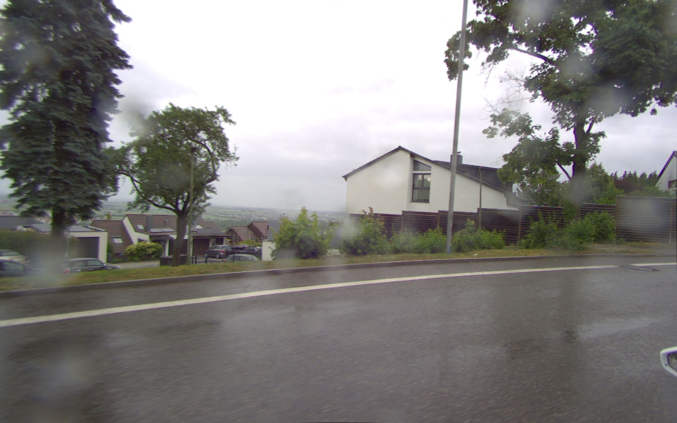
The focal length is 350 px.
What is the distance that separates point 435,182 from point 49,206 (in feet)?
72.5

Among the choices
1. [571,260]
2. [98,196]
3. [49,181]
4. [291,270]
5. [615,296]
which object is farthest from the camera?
[98,196]

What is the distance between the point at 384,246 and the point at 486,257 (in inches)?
112

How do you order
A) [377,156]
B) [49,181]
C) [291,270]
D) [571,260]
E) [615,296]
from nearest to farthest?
[615,296]
[291,270]
[571,260]
[49,181]
[377,156]

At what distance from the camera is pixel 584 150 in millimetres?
12554

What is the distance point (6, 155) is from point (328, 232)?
9.62 metres

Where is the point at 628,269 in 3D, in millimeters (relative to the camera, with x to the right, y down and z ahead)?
(7072, 1321, 8552)

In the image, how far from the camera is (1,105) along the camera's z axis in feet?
34.3

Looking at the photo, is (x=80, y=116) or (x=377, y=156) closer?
(x=80, y=116)

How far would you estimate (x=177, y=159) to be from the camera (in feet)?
42.5

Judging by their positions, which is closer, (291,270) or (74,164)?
(291,270)

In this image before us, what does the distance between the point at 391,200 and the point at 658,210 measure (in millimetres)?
15473

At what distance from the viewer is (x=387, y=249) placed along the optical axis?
380 inches

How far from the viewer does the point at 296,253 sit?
884cm

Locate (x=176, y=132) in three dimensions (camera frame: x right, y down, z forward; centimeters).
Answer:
(-765, -364, 1611)

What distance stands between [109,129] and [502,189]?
72.4ft

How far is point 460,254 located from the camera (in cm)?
961

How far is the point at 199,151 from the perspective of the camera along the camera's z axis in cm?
1337

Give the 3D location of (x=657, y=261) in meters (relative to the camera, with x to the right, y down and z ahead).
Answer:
(9.39, 1.34, 10.29)

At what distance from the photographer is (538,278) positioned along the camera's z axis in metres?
7.09

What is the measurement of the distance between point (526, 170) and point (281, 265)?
1370cm

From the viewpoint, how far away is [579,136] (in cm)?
1356

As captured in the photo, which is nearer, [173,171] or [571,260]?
[571,260]
